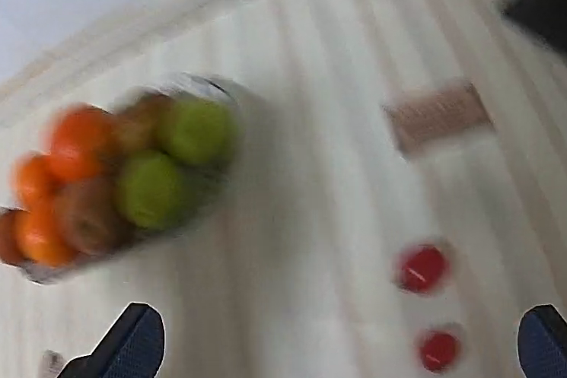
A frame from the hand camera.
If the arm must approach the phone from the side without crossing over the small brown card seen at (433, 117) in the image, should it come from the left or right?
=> right
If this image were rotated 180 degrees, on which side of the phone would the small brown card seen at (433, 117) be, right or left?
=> right
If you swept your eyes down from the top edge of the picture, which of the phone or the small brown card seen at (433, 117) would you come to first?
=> the phone
